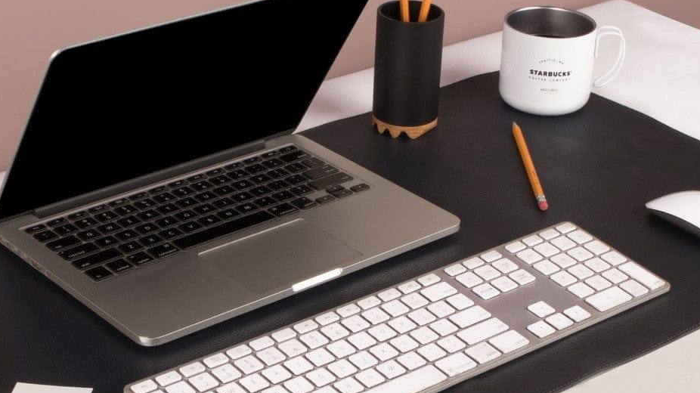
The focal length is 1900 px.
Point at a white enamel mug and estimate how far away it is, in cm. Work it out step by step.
Position in the image: (552, 60)
Endpoints: (500, 81), (621, 30)
Size in the image = √((621 − 500)² + (81 − 30)²) = 131 px
Real size ≈ 11.2 cm
Depth = focal length × real size / size in the image = 1900 × 11.2 / 131 = 162.4 cm
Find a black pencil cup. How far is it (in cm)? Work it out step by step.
Position in the image: (407, 70)
Endpoints: (403, 132), (410, 1)
Size in the image = √((410 − 403)² + (132 − 1)²) = 131 px
Real size ≈ 10.8 cm
Depth = focal length × real size / size in the image = 1900 × 10.8 / 131 = 156.6 cm
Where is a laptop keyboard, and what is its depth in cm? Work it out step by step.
Position in the image: (193, 211)
Endpoints: (52, 249), (351, 175)
Size in the image = √((351 − 52)² + (249 − 175)²) = 308 px
Real size ≈ 23.1 cm
Depth = focal length × real size / size in the image = 1900 × 23.1 / 308 = 142.5 cm
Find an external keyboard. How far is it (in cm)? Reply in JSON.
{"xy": [388, 348], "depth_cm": 126.7}
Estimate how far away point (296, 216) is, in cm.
142.5
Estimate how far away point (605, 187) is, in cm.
149.8
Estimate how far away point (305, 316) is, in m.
1.315
